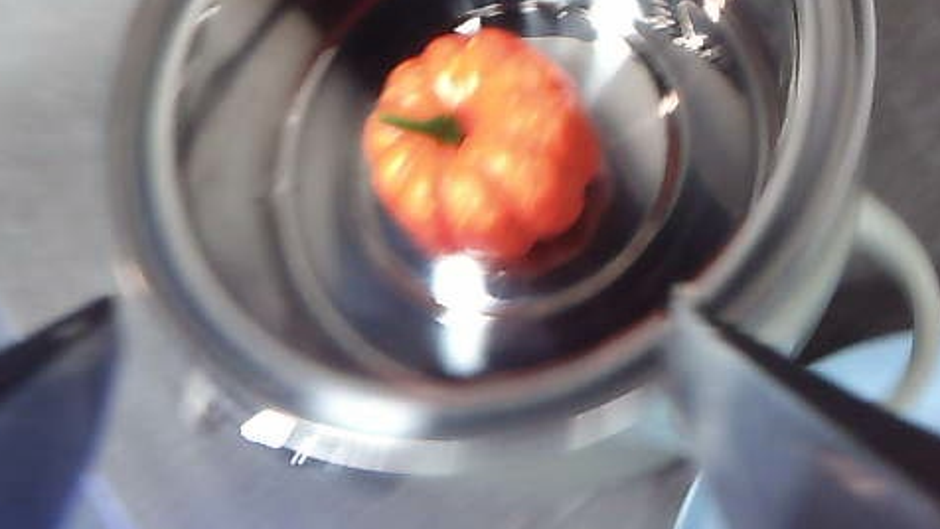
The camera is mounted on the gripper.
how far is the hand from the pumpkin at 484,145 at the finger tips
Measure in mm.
160

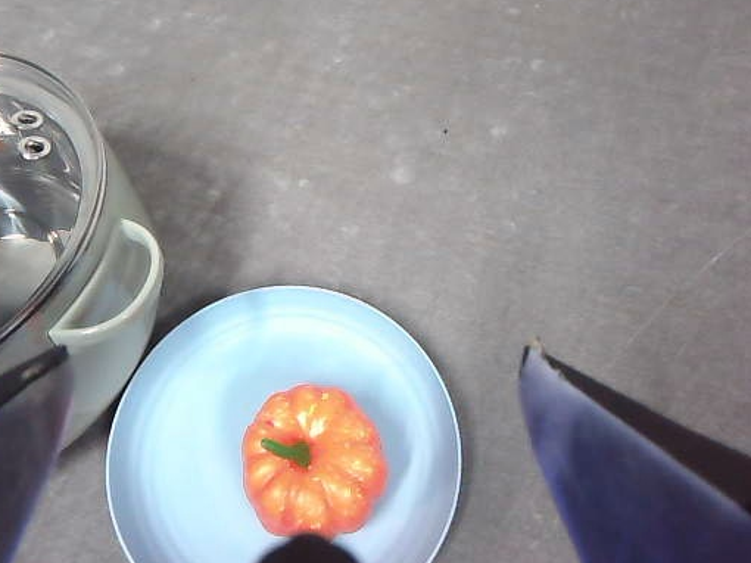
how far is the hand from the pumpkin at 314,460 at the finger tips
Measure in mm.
223

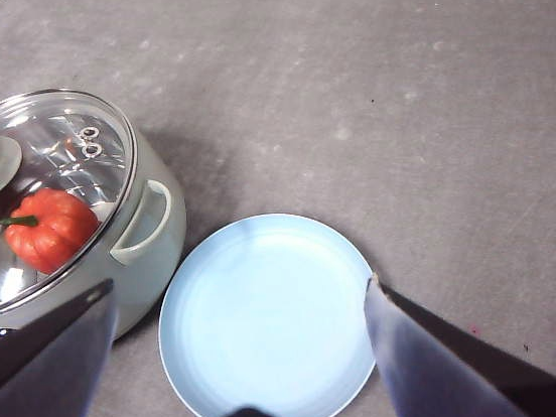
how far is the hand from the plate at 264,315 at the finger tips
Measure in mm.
297

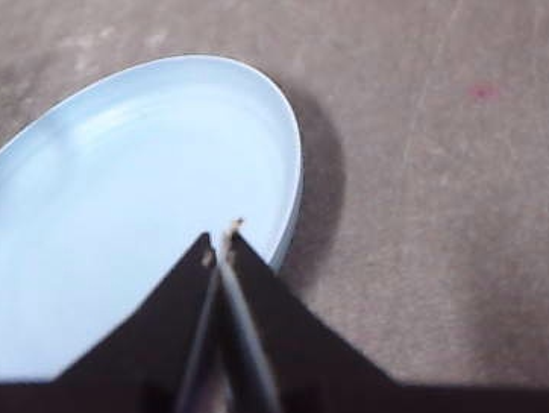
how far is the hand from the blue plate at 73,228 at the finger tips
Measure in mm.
212

